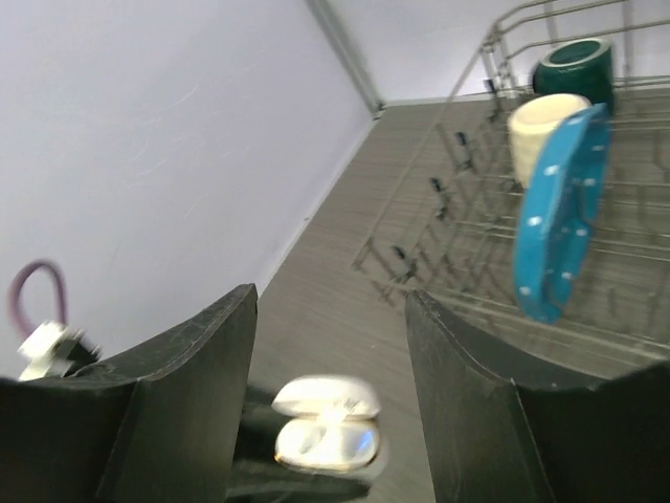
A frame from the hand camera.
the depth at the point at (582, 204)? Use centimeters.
40.5cm
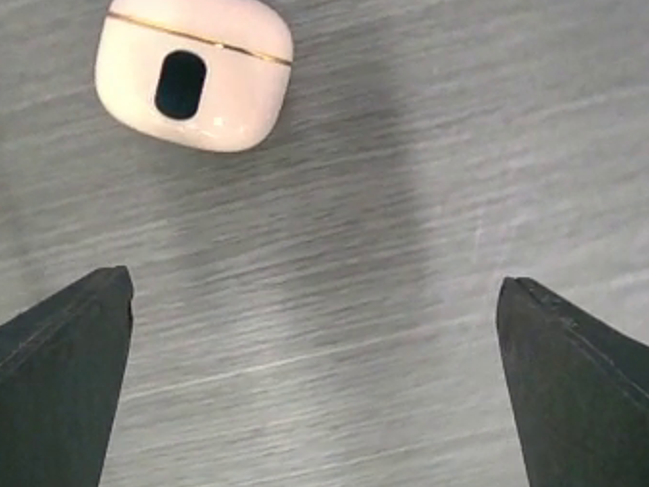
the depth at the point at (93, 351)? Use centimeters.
12.7cm
